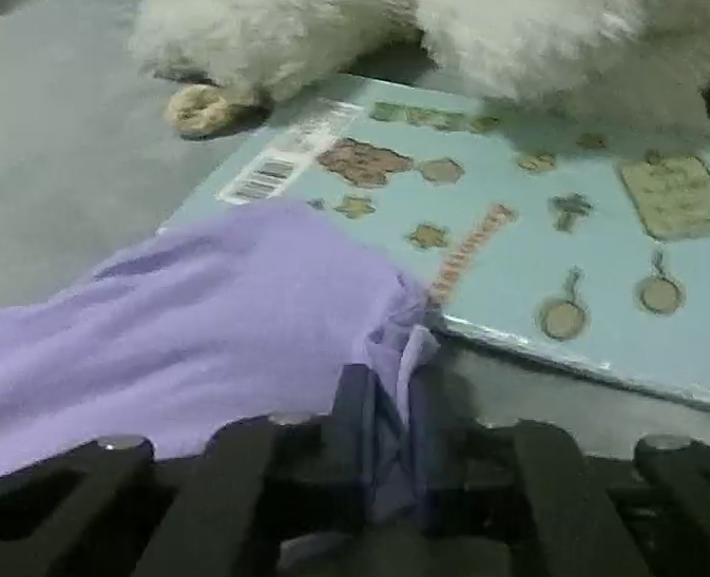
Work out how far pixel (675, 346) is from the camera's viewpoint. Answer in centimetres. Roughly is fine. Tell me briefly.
The depth of pixel (675, 346) is 16 cm.

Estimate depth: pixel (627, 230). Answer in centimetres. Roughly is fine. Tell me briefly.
Measured from the camera, pixel (627, 230) is 19 cm away.

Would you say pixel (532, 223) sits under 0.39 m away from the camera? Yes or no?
yes

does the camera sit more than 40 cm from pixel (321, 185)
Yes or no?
no

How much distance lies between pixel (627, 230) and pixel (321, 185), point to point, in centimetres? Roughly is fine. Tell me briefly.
The Euclidean distance from pixel (627, 230) to pixel (321, 185) measures 9 cm.

